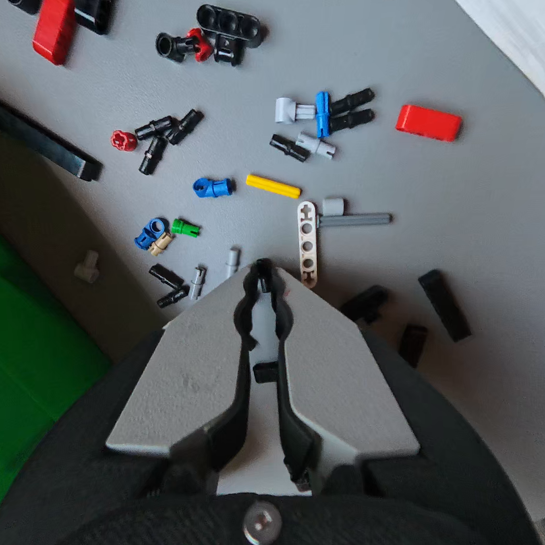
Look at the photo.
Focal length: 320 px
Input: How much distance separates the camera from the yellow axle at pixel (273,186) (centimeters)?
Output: around 14.0 centimeters
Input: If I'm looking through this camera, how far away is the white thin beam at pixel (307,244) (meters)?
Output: around 0.149 meters
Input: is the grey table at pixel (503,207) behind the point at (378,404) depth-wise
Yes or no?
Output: yes
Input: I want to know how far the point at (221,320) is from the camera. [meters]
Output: around 0.098 meters
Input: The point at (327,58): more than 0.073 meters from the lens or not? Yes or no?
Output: yes
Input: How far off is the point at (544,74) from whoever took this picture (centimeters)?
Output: around 12.6 centimeters
